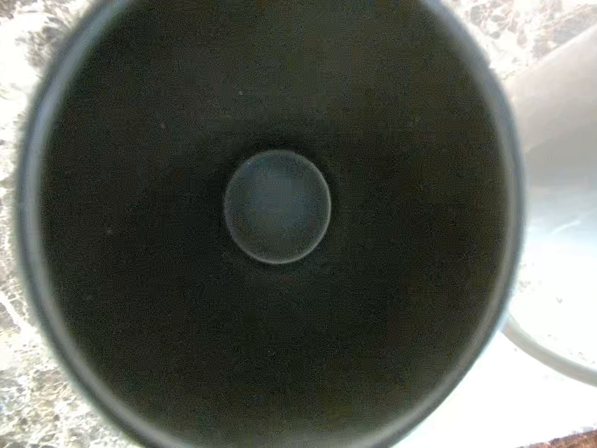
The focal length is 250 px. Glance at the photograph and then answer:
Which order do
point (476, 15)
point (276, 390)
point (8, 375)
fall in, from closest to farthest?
point (276, 390), point (8, 375), point (476, 15)

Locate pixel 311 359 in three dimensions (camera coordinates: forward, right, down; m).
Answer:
(0.066, 0.003, 0.033)

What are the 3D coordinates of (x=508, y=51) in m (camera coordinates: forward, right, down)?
(0.178, 0.149, -0.115)

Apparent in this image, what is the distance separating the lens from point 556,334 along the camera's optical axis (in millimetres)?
182

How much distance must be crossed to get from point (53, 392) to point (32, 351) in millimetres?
24

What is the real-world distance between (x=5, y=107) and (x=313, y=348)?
7.86 inches

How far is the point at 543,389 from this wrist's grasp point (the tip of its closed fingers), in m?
0.207

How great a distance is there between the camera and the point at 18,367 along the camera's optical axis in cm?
13.9

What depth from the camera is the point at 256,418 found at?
50 mm

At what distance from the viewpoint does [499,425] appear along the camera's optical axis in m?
0.176

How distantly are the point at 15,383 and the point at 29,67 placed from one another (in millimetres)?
163

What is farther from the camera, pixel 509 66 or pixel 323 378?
pixel 509 66

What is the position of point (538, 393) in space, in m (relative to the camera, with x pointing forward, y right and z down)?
(0.180, 0.174, 0.115)

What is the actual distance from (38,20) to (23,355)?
0.569 ft

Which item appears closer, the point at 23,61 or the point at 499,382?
the point at 23,61

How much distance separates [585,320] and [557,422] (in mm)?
73

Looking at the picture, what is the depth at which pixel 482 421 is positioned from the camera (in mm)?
174

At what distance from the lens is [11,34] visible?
0.455 ft

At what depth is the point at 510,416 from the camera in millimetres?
177

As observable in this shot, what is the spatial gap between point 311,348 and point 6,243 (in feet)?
0.584

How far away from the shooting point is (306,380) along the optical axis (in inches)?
2.37

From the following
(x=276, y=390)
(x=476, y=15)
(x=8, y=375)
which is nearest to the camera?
(x=276, y=390)

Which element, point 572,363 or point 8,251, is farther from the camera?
point 572,363

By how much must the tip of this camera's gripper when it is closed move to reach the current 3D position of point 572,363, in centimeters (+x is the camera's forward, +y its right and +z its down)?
(9.0, 20.3, 4.5)

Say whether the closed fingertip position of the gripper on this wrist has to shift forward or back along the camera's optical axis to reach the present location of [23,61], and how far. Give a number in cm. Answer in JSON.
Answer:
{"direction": "forward", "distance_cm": 4.5}

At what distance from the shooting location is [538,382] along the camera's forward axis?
180 millimetres

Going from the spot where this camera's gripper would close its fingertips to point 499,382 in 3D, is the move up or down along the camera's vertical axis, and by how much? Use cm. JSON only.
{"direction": "down", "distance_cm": 5.3}
